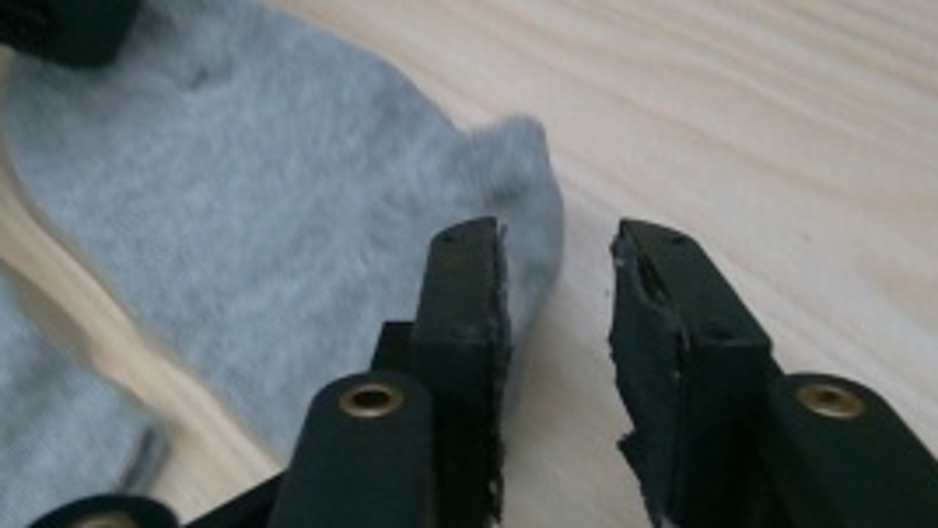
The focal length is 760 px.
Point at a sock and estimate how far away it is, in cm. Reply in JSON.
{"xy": [243, 162], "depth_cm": 17.6}
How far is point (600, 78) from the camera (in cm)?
18.3
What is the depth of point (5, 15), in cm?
16.6
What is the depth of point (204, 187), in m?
0.174
